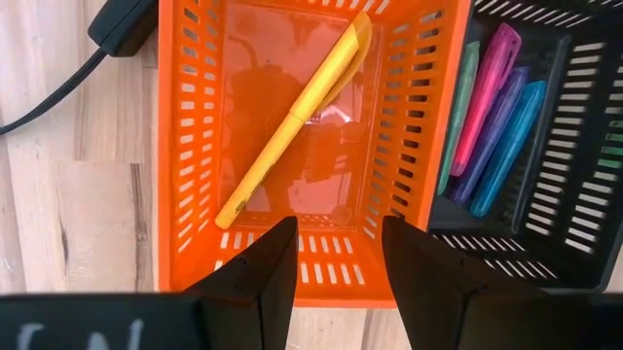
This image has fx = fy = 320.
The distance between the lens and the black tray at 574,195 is 0.18 m.
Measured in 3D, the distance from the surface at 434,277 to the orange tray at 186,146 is 0.11 m.
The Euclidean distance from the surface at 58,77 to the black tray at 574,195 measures 0.29 m.
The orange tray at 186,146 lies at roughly 0.13 m from the camera.
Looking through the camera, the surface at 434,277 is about 0.07 m away.
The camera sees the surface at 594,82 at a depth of 0.17 m.
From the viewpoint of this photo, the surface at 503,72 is 0.18 m away.
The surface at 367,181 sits 0.19 m from the camera.
